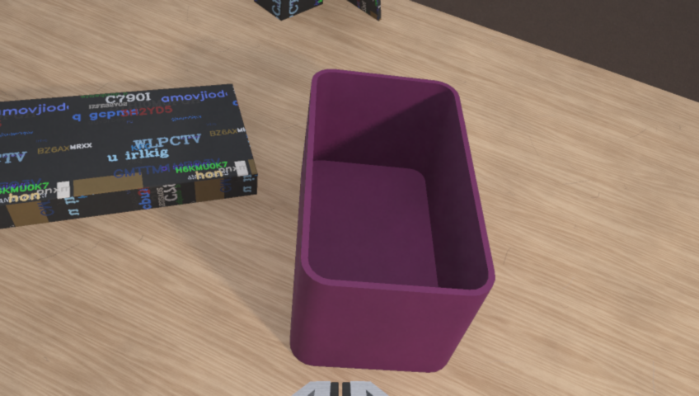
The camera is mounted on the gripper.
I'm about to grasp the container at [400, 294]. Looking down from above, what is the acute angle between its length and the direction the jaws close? 90 deg
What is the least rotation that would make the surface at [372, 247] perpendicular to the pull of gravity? 0 deg
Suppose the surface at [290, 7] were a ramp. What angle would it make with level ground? 90 deg
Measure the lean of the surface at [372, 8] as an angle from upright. 18 deg
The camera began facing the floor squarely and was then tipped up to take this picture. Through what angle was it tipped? 42 deg
